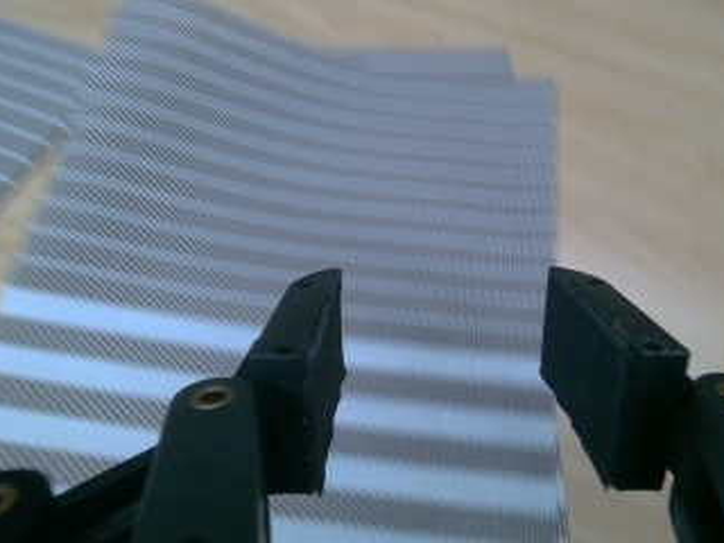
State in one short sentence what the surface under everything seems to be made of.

It seems to be made of light-coloured wood or a wood-look laminate.

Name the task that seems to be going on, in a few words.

Possibly picking up or folding a mat

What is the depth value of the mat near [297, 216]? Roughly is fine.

239 millimeters

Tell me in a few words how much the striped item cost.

Can't tell from the photo

